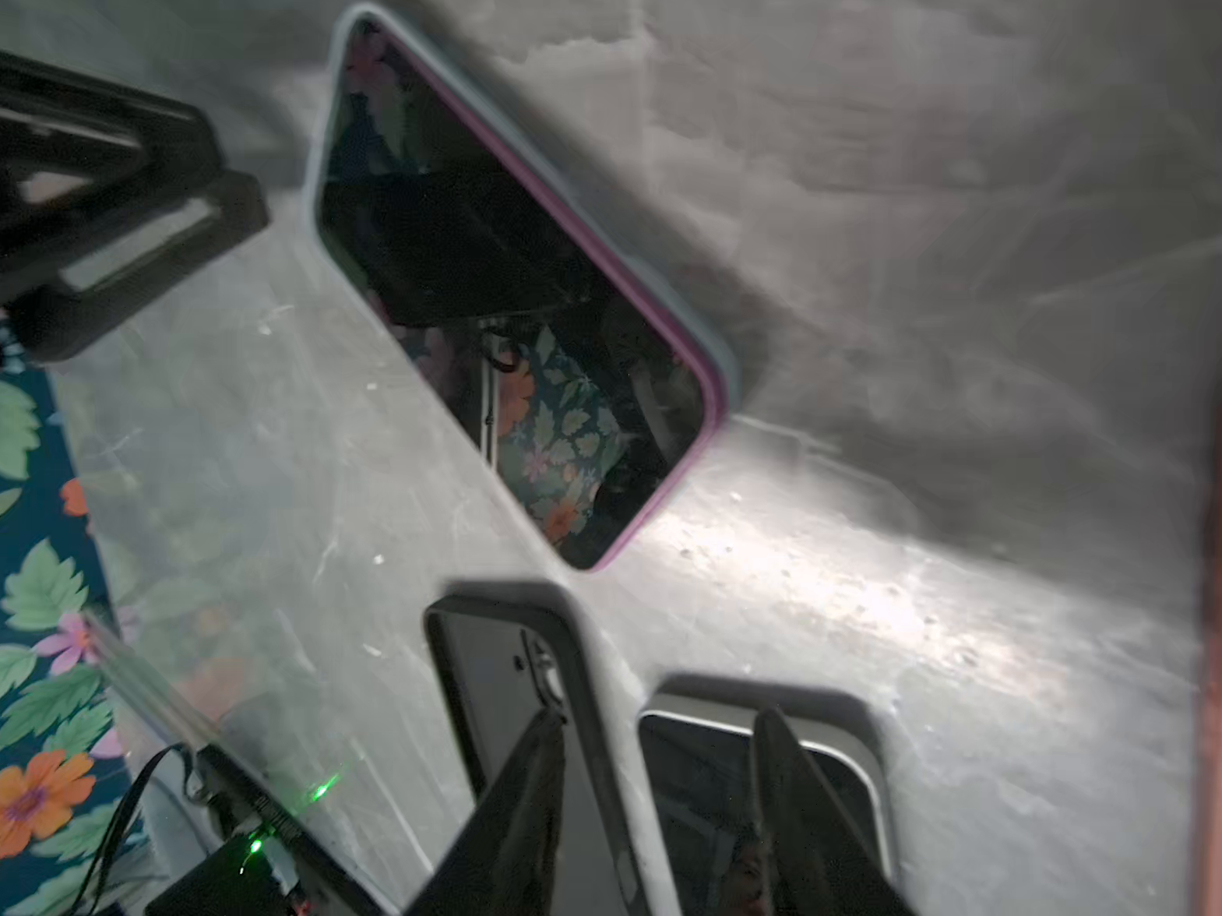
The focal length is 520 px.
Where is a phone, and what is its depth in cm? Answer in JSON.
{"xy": [583, 375], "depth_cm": 14.1}
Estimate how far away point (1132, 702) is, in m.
0.107
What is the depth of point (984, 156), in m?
0.097
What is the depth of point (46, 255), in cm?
11.7
